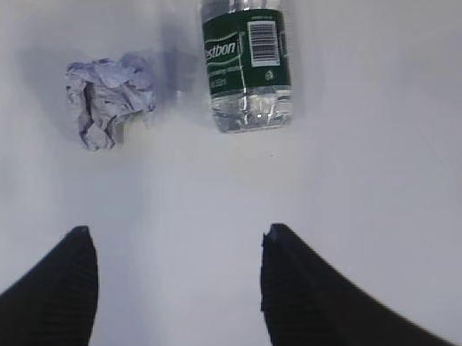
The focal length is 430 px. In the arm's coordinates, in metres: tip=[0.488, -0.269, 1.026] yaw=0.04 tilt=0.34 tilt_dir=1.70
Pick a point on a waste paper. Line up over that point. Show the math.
Waste paper: at (109, 102)
Spot straight below the gripper: (181, 151)
Gap right in the picture ~ -0.049 m
Gap up in the picture ~ 0.040 m
Picture right, in the arm's axes = (cos(yaw), sin(yaw)) = (cos(0.04), sin(0.04)) = (0.999, 0.040)
Picture up, in the arm's axes = (-sin(yaw), cos(yaw)) = (-0.040, 0.999)
Move = gap right * picture right + gap up * picture up = -0.049 * (0.999, 0.040) + 0.040 * (-0.040, 0.999) = (-0.051, 0.038) m
Goal = tip + move = (0.488, -0.269) + (-0.051, 0.038) = (0.437, -0.231) m
Distance to move = sqrt((-0.051)**2 + 0.038**2) = 0.064 m
Lined up before moving (within 0.02 m)? 0.064 >= 0.02, so no
